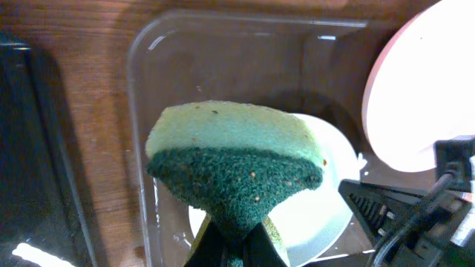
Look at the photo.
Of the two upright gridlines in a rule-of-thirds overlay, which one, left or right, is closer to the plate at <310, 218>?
right
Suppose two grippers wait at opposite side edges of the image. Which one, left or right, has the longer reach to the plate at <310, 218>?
left
